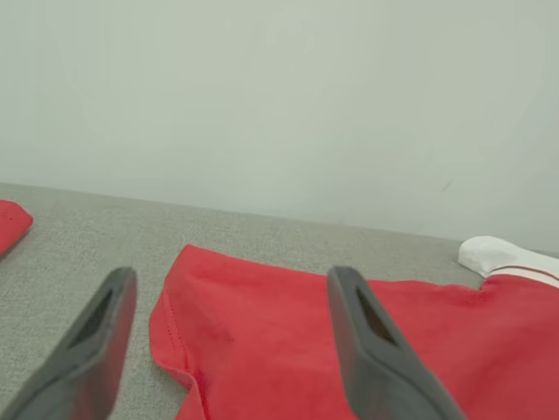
The z-distance from the camera to the garment seen at column 484, row 408 is 246 mm.
Looking through the camera, pixel column 325, row 203 is about 596 mm away.
As far as I can tell, pixel column 356, row 168 is 581 mm from the camera.
The garment seen at column 484, row 408 lies at a distance from pixel column 356, row 168 of about 366 mm.
Between pixel column 385, row 213 and pixel column 380, row 46, the greater distance from the camera belongs to pixel column 385, row 213.
Measured from the camera, the closer of pixel column 16, row 130 and pixel column 529, row 162 is pixel column 16, row 130.
Pixel column 491, row 85 sits 556 mm from the camera.
